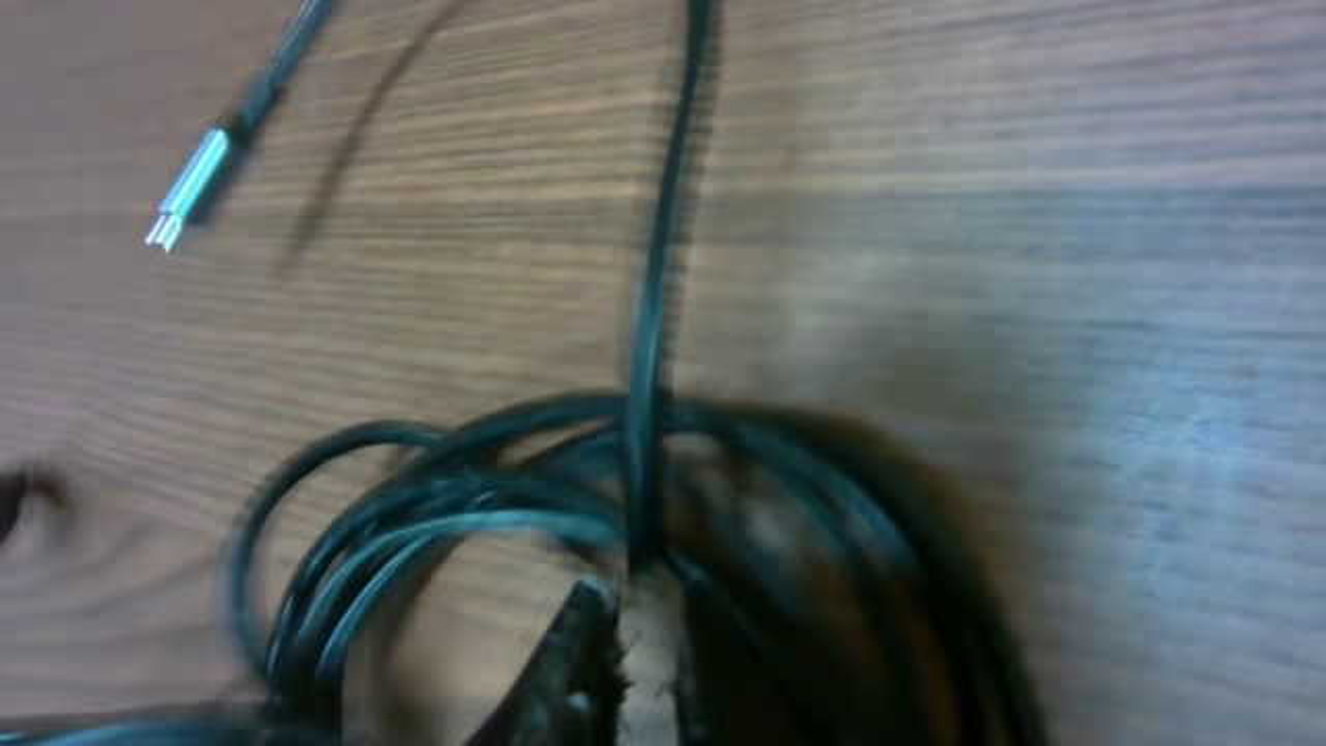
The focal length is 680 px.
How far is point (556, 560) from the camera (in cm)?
12.7
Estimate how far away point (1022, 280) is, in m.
0.103
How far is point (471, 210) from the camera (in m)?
0.152
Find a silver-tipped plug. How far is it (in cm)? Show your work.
Location: (195, 185)
Edges: (157, 244), (226, 136)
Span in the image = √((226 - 157)² + (244 - 136)²) = 128 px
Physical span ≈ 3.9 cm
Distance from the camera = focal length · physical span / span in the image = 680 · 3.9 / 128 = 20.7 cm
